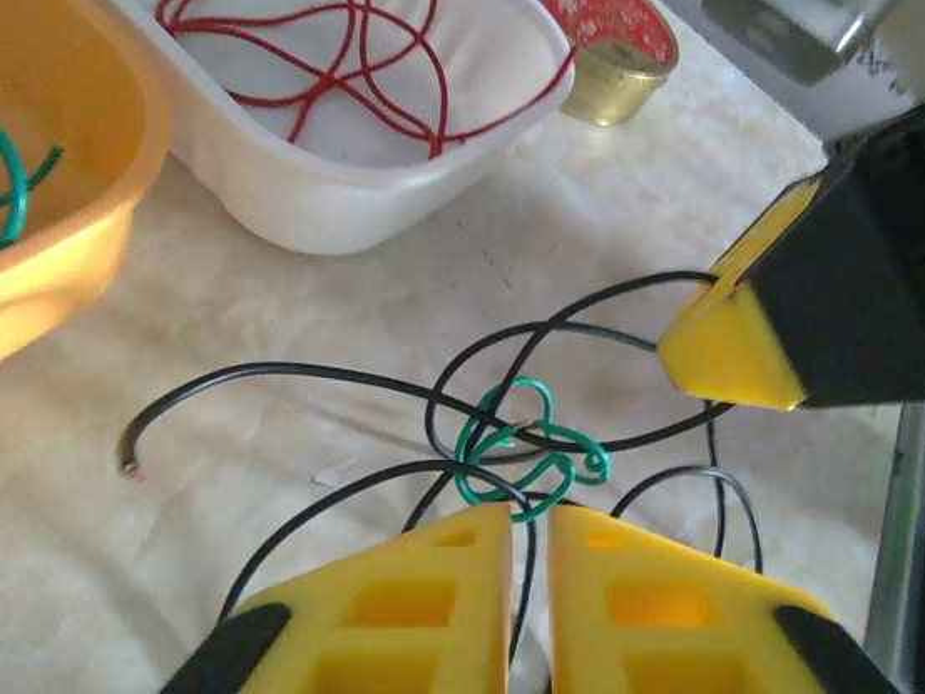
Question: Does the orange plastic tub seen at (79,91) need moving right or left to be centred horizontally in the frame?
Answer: right

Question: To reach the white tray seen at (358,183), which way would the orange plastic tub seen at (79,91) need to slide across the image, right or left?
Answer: right

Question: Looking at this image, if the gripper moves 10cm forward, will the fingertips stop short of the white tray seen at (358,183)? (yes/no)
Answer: yes

